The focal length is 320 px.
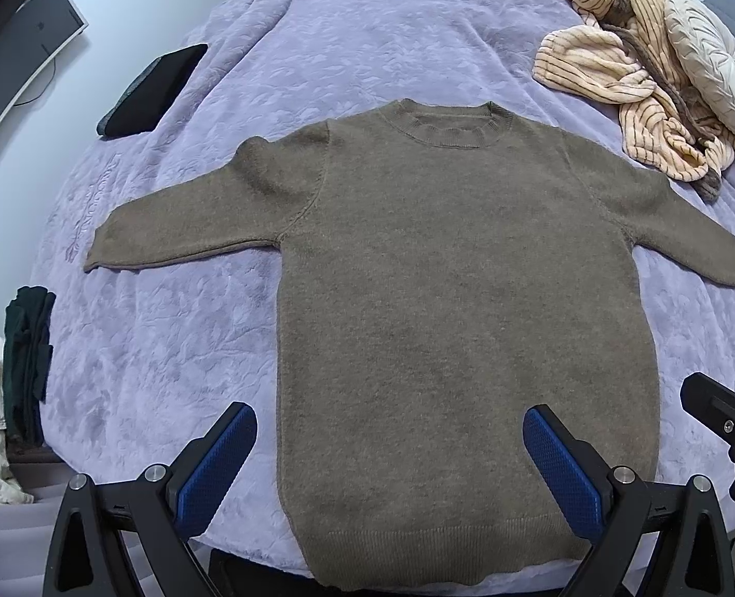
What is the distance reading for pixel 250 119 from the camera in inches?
17.05

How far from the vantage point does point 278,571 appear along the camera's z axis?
0.222m

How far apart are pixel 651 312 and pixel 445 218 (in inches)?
10.80

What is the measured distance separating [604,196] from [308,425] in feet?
1.450

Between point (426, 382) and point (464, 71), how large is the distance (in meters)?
0.491

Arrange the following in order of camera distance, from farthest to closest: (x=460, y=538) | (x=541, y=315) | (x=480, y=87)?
1. (x=480, y=87)
2. (x=541, y=315)
3. (x=460, y=538)

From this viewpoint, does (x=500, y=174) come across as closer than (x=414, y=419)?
No

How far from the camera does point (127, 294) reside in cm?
36.9

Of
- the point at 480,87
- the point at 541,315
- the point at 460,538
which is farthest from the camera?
the point at 480,87

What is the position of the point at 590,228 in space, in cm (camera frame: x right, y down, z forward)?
(26.0, -8.6, 30.3)

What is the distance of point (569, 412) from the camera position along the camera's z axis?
240mm

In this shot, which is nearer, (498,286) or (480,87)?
(498,286)

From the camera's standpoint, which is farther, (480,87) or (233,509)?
(480,87)

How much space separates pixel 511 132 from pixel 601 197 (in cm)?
14.8

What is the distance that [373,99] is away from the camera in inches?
16.20

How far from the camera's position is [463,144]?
354 millimetres

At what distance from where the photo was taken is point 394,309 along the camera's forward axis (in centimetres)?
29.9

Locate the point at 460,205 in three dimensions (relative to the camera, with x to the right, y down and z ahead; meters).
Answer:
(0.099, -0.101, 0.326)

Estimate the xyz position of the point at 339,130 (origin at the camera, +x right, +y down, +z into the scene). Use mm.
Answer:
(-39, -221, 377)

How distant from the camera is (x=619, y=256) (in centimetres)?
28.7

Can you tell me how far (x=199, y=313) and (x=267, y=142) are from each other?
0.238 meters

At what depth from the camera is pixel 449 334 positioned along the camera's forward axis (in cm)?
28.5

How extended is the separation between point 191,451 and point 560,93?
0.656 m
